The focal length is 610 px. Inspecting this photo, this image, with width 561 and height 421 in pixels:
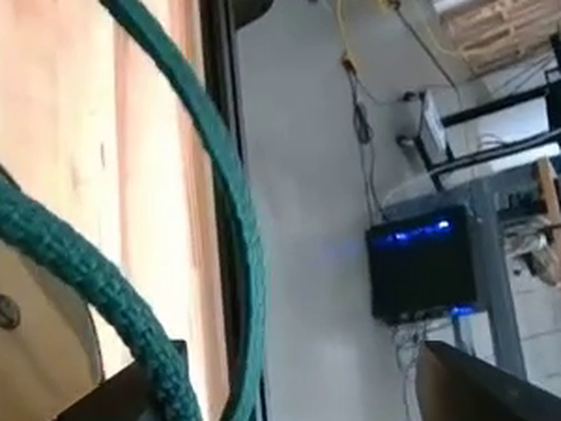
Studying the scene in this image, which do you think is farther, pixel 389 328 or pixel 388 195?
pixel 388 195

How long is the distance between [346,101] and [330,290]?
3.634 feet

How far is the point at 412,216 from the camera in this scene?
9.460ft

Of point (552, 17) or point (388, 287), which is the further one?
point (552, 17)

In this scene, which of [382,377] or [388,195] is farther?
[388,195]

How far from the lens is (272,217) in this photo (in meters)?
2.28

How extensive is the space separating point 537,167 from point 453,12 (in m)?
2.88

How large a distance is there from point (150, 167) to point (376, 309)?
256.1cm

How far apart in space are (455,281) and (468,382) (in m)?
2.72

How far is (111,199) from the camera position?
0.35 metres

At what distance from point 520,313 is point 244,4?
2811 millimetres

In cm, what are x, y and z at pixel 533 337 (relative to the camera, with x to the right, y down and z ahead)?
(121.4, 61.3, 290.4)

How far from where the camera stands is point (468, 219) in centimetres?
273.8

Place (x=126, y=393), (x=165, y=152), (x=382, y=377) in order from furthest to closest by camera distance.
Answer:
(x=382, y=377) > (x=165, y=152) > (x=126, y=393)

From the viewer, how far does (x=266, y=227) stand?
2225 mm

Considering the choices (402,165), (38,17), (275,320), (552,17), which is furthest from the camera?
(552,17)

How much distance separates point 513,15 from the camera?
526.5 centimetres

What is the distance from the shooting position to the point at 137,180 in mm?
373

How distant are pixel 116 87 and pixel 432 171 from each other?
3.30 meters

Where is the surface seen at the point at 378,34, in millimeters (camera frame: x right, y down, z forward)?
(601, -1075, 3847)

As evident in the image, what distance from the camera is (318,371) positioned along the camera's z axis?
7.485 feet

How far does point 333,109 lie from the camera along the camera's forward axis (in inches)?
118.50

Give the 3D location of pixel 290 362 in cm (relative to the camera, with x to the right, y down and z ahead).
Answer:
(3.6, 54.3, 213.3)
